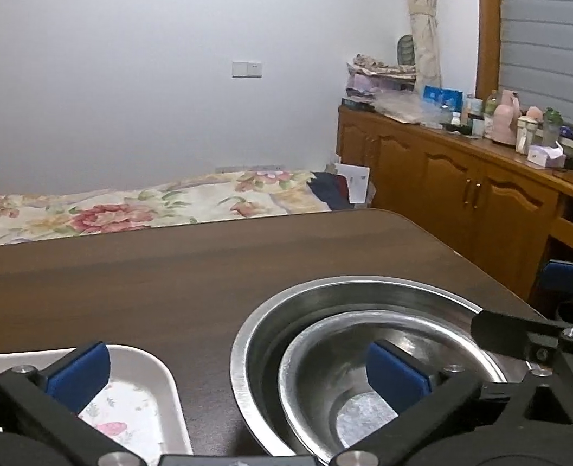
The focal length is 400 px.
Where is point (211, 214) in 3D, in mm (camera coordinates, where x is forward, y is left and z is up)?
(1252, 232, 58)

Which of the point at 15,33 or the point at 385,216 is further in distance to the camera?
the point at 15,33

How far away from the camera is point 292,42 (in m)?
2.182

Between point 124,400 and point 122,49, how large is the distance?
209.6 centimetres

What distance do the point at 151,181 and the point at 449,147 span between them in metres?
1.566

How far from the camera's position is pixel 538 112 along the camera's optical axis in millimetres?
1530

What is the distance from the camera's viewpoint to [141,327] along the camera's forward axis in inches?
11.55

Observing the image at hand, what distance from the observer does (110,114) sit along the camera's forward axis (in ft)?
6.412

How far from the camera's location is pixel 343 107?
240.6cm

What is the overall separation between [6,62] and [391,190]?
213.6cm

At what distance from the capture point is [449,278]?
0.406 metres

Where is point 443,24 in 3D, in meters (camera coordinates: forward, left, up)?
(1.982, -0.928, 1.195)

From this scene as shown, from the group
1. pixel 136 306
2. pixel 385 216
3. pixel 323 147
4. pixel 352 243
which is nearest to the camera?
pixel 136 306

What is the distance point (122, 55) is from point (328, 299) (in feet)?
6.823

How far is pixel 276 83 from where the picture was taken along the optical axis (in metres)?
2.248

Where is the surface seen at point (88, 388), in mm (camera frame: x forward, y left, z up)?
(111, 62, -49)

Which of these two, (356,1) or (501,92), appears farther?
(356,1)

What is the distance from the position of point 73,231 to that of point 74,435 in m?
1.143

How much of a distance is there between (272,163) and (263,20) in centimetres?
86.3

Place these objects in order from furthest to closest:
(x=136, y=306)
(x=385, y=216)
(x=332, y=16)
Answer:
1. (x=332, y=16)
2. (x=385, y=216)
3. (x=136, y=306)

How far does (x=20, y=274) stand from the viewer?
344mm

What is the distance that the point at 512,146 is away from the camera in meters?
1.566

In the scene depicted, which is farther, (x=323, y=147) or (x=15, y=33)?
(x=323, y=147)
